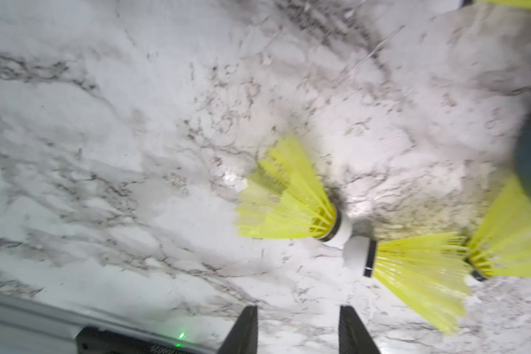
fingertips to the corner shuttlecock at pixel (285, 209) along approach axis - 68 mm
